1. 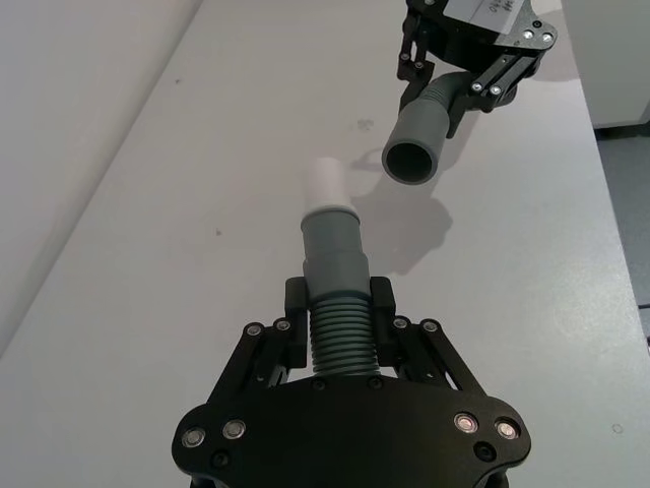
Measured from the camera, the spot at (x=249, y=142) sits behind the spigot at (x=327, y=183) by 236 millimetres.
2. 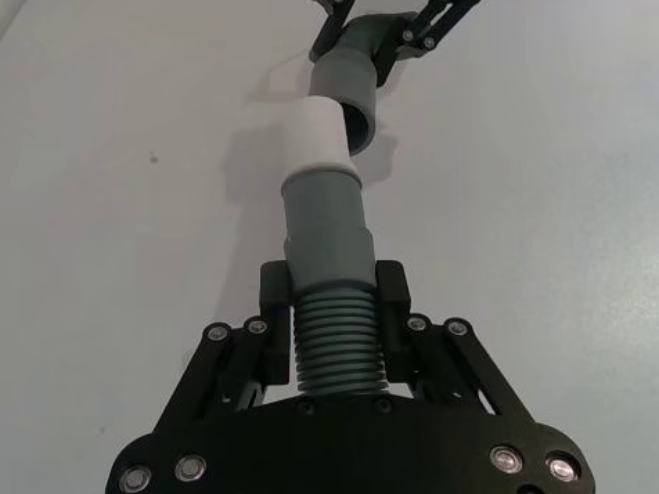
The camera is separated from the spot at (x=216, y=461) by 105 millimetres.
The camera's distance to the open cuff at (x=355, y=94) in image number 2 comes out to 217 millimetres.
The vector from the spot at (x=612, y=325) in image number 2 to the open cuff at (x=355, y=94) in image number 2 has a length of 169 millimetres.
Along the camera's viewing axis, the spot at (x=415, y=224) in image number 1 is 327 millimetres out.
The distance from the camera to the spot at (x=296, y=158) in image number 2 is 176 millimetres.
